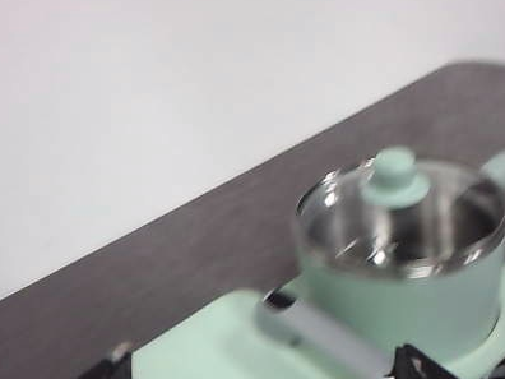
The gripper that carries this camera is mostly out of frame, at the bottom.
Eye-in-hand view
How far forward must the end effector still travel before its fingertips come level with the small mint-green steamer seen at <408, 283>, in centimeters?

Something like 23.8 cm.

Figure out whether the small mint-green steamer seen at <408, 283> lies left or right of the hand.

Right.

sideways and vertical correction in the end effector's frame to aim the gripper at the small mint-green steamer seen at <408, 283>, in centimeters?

It's 9.4 cm to the right and 9.8 cm down.

